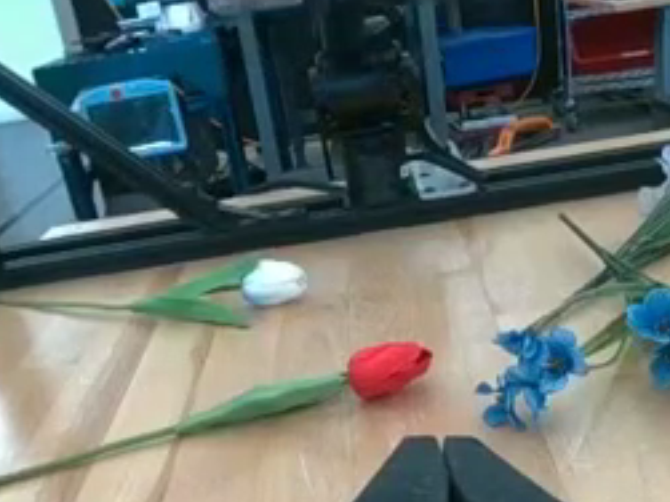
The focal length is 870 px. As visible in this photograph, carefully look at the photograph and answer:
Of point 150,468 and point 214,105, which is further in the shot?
point 214,105

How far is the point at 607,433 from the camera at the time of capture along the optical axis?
40.5 centimetres

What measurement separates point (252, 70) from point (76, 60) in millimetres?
566

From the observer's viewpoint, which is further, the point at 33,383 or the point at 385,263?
the point at 385,263

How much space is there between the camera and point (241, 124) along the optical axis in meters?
3.065

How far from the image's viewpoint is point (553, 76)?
14.114 feet

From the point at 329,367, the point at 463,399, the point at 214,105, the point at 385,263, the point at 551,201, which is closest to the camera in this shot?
the point at 463,399

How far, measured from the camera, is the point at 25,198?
4480mm

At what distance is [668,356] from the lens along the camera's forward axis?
0.426m

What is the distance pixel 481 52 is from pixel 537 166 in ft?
11.718

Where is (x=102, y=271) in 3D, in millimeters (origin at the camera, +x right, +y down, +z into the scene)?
(-207, 19, 777)

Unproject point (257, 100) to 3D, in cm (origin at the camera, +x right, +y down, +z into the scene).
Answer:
(-26.0, -50.7, 297.5)

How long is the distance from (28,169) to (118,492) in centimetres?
464.3

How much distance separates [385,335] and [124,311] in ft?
0.763

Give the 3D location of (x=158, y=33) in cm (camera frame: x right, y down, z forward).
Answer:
(-58.6, -72.1, 295.2)

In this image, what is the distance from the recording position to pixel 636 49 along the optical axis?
13.871ft

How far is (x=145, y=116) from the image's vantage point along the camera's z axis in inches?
111.46

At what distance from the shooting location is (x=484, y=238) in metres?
0.699

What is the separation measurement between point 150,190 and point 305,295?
19.3 cm

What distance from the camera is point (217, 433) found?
0.471 meters

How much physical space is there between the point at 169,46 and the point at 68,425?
2449 mm

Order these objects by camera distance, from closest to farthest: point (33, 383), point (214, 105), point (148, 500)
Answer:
point (148, 500), point (33, 383), point (214, 105)
